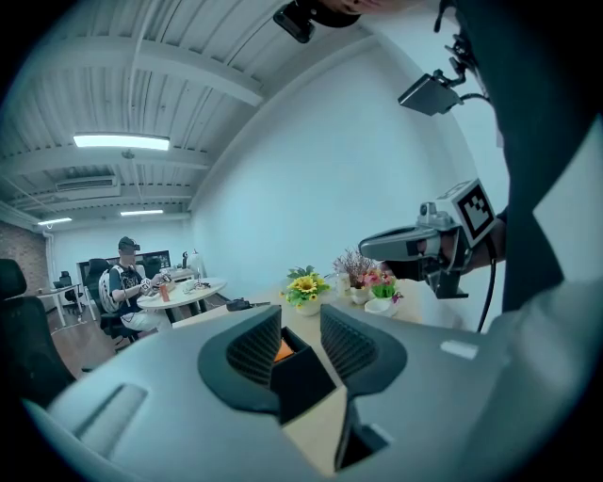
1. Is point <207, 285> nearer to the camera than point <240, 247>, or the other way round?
point <207, 285>
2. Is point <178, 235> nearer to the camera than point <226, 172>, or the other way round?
point <226, 172>
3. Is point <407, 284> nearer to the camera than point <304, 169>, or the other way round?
point <407, 284>
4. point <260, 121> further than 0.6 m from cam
yes
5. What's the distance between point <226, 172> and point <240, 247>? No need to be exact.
1.3 m
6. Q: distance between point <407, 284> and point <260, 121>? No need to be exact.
2.2 m
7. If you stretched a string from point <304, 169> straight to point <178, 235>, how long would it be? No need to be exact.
5.1 m
